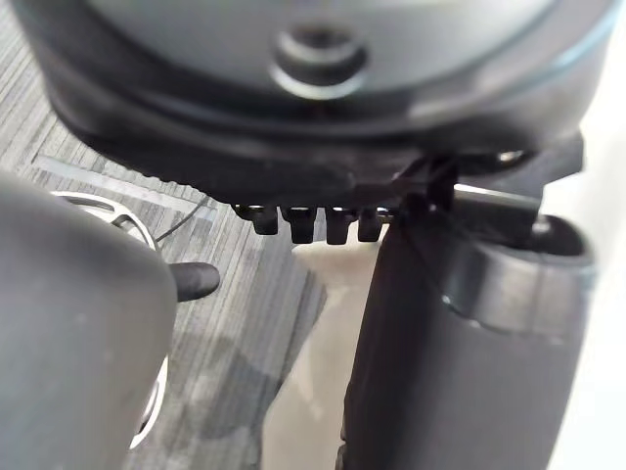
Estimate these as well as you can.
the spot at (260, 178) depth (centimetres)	7
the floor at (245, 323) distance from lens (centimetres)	62
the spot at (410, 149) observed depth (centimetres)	5
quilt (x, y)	not in the image
